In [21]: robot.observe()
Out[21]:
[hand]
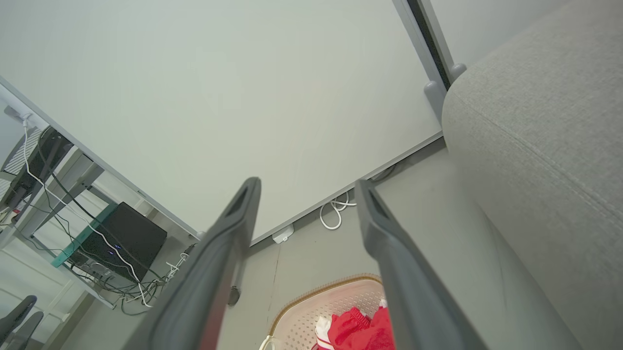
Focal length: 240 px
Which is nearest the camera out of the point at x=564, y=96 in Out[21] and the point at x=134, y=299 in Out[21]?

The point at x=564, y=96 in Out[21]

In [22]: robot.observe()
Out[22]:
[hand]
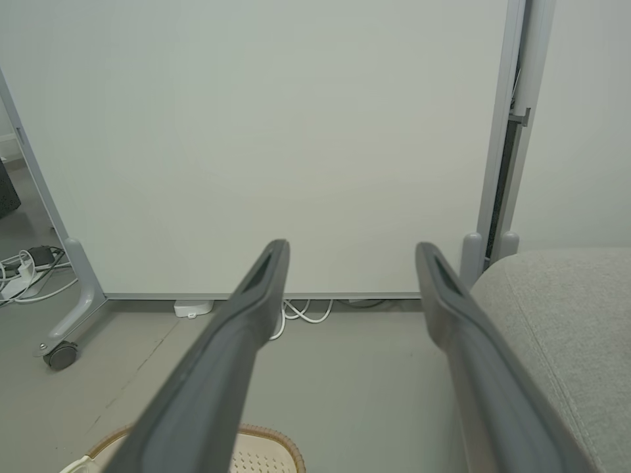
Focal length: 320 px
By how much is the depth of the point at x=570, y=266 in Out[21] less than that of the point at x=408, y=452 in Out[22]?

324 mm

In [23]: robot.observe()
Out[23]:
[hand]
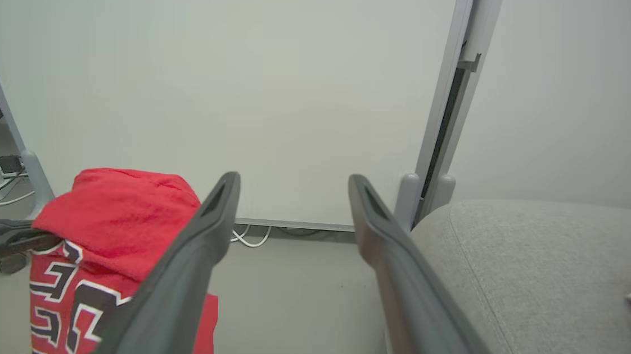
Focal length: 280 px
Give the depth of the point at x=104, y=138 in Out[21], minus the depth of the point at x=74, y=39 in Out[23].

221 mm

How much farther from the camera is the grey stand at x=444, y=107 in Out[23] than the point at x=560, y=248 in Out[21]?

360 mm

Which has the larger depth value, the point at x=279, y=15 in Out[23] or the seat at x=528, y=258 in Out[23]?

The point at x=279, y=15 in Out[23]

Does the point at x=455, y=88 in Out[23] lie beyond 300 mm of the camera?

Yep

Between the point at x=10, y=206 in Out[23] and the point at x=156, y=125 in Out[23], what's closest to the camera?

The point at x=156, y=125 in Out[23]

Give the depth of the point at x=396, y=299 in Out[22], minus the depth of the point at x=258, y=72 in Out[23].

338 mm

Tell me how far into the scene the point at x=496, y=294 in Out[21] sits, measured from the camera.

439 mm

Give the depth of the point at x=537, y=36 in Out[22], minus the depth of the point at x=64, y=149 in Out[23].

-136 mm

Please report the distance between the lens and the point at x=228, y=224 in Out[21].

80 mm

